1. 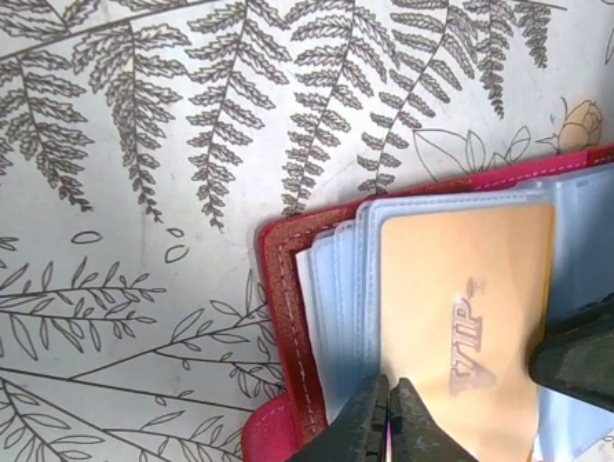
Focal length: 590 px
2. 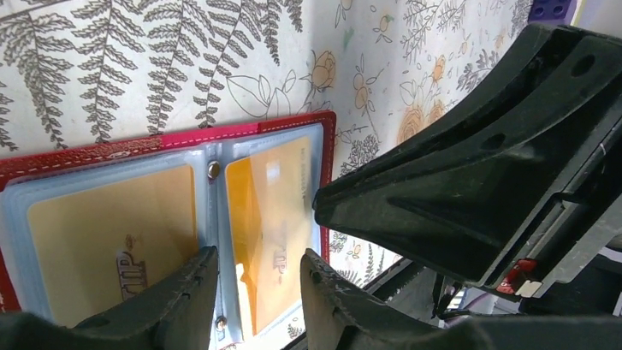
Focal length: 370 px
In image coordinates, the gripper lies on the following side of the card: right.
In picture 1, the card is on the right.
